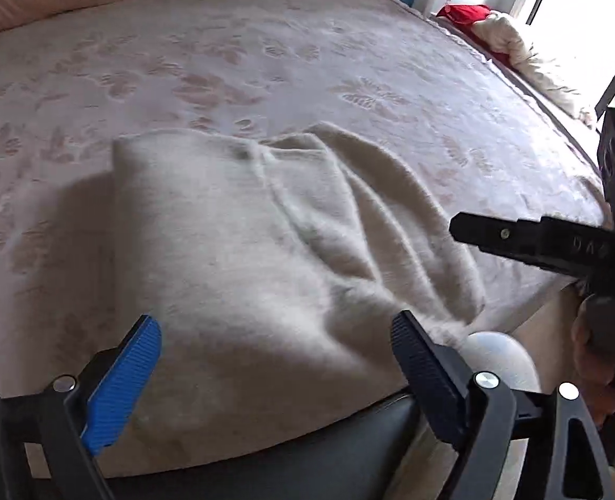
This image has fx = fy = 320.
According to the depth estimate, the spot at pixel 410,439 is 24 centimetres from the camera.
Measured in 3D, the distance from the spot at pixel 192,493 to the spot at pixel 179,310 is 15 centimetres.
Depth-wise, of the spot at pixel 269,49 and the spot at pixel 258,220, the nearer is the spot at pixel 258,220.
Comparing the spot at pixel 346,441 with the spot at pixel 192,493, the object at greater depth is the spot at pixel 346,441.
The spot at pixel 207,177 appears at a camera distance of 23 centimetres.
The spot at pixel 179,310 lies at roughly 17 centimetres from the camera.
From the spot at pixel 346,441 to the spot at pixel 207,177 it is 24 centimetres.
